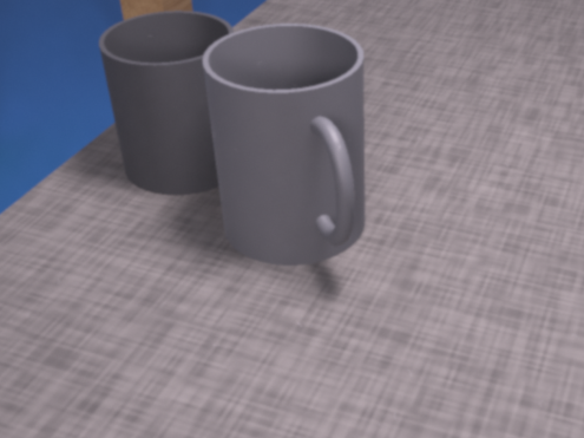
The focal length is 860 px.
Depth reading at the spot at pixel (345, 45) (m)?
0.511
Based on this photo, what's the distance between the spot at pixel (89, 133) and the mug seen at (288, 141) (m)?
1.760
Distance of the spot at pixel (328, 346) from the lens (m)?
0.462
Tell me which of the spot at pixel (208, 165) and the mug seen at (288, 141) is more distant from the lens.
spot at pixel (208, 165)
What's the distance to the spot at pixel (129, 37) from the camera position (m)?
0.598
